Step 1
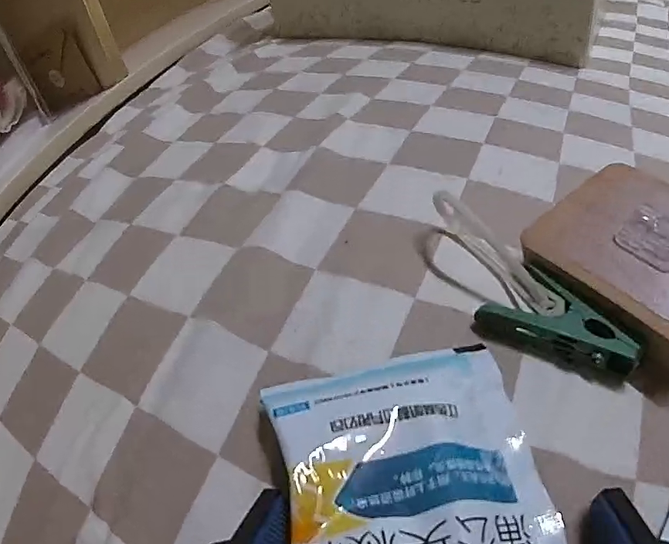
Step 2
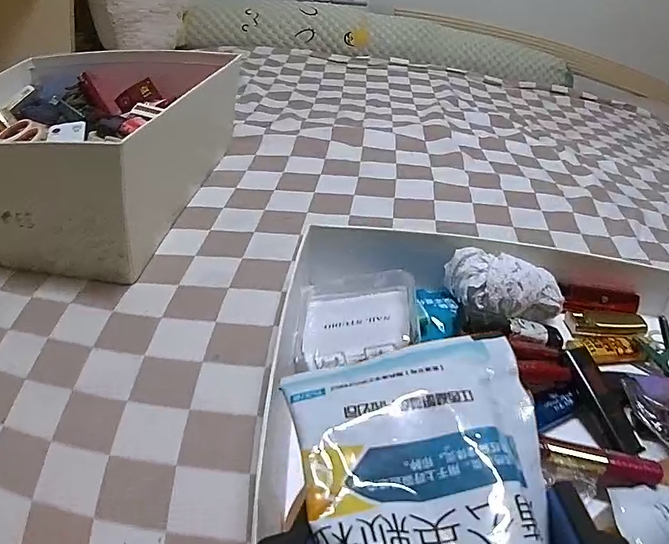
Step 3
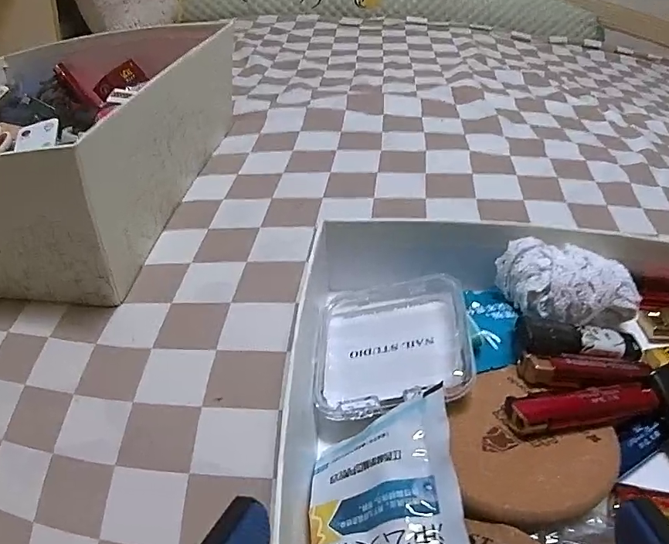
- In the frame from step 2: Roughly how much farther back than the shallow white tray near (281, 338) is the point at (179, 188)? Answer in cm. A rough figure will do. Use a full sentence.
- Along the optical axis, the point at (179, 188) is offset behind the shallow white tray near (281, 338) by 17cm.
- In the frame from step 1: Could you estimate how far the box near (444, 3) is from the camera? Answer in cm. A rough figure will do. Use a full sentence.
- From where the picture was taken, the box near (444, 3) is about 35cm away.
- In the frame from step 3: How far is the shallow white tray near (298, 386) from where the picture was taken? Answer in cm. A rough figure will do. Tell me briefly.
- The shallow white tray near (298, 386) sits 19cm from the camera.
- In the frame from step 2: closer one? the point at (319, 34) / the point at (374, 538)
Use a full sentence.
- Of the point at (319, 34) and the point at (374, 538), the lower depth value goes to the point at (374, 538).
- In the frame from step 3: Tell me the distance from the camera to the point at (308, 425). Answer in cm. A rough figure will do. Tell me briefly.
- The camera is separated from the point at (308, 425) by 19cm.
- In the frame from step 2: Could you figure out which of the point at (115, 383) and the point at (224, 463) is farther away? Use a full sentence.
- Between the point at (115, 383) and the point at (224, 463), the object deeper in the scene is the point at (115, 383).
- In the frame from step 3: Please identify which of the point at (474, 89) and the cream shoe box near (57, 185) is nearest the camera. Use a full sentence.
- Weighing the point at (474, 89) against the cream shoe box near (57, 185) for camera distance, the nearer is the cream shoe box near (57, 185).
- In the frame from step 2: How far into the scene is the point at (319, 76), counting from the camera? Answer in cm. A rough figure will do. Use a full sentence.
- In camera coordinates, the point at (319, 76) has a depth of 83cm.
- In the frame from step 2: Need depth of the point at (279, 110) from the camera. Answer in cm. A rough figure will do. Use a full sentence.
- The photo places the point at (279, 110) at a depth of 66cm.
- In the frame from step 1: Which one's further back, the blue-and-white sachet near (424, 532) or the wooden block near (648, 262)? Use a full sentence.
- Of the pair the blue-and-white sachet near (424, 532) and the wooden block near (648, 262), the one farther out is the wooden block.
